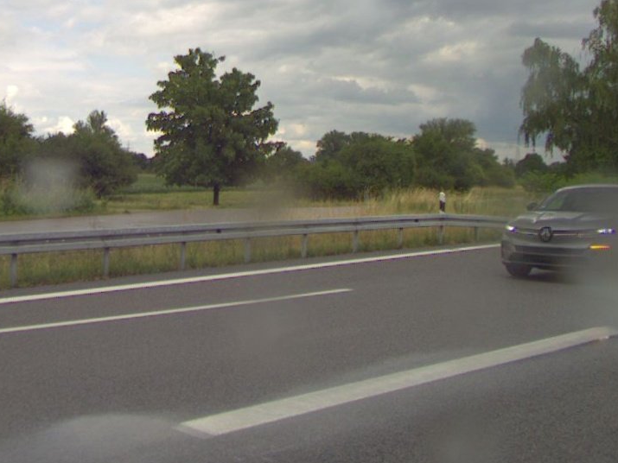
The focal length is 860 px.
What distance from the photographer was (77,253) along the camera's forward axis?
16567 mm

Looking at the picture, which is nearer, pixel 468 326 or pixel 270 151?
pixel 468 326

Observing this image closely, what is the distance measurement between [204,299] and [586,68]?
80.7 meters

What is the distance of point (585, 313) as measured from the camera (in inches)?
420

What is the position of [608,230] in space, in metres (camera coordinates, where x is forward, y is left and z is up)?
(14.36, -4.30, 0.06)

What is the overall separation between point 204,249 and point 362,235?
29.5ft

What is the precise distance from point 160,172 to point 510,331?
44272 millimetres

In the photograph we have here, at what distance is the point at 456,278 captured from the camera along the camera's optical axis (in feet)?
45.9

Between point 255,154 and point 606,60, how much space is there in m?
44.5

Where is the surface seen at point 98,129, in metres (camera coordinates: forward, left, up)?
(70.36, 17.42, 8.20)

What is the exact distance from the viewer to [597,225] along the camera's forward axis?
14425 millimetres

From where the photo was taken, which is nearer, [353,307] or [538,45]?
[353,307]

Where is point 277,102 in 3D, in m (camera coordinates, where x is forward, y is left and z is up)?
(52.30, 1.94, 7.45)

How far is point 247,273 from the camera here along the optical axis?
1417 centimetres

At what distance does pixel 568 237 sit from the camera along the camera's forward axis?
570 inches

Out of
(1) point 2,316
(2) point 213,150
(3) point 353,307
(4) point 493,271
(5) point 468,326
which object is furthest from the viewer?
(2) point 213,150

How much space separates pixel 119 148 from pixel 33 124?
10743mm

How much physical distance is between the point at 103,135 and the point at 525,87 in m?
38.0

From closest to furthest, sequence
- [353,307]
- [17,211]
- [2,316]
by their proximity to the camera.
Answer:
[2,316]
[353,307]
[17,211]

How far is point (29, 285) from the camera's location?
1182 cm

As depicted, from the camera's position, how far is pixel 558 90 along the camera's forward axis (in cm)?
8196

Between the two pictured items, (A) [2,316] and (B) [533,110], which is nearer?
(A) [2,316]

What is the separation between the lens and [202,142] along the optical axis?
1969 inches
